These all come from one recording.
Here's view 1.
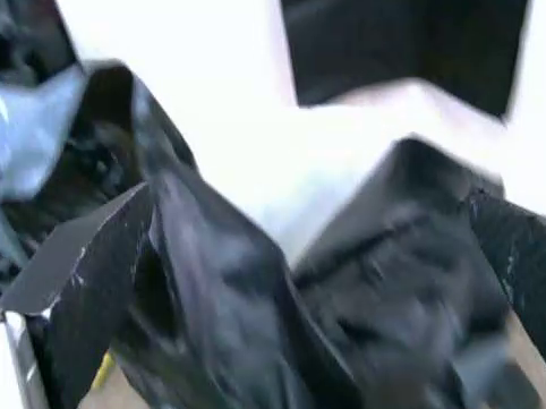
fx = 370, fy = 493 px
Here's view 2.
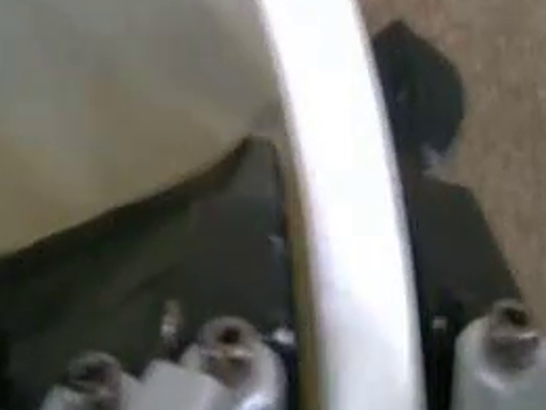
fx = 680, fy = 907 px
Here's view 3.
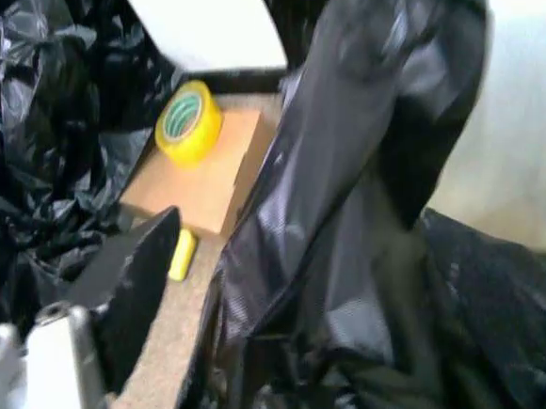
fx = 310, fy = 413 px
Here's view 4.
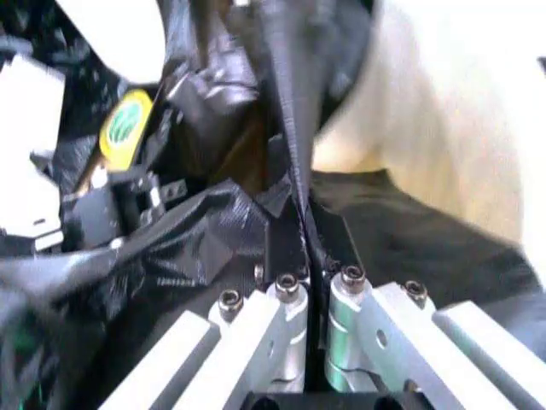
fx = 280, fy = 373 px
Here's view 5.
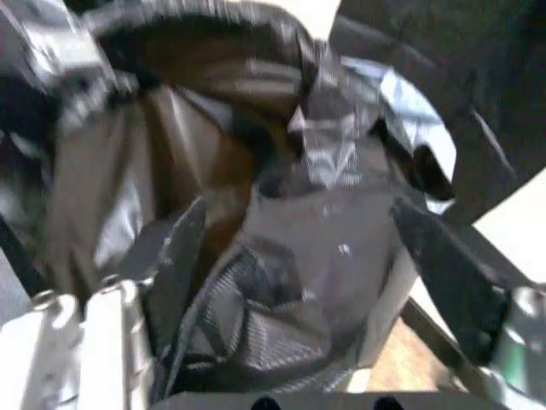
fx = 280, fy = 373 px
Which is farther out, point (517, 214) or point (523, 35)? point (517, 214)
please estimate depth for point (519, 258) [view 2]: 34.2 cm
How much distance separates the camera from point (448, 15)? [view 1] 42.9 cm
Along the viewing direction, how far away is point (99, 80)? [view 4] 65.2 cm
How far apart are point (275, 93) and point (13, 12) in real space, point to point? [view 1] 49.2 cm
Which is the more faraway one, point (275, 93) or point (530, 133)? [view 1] point (275, 93)
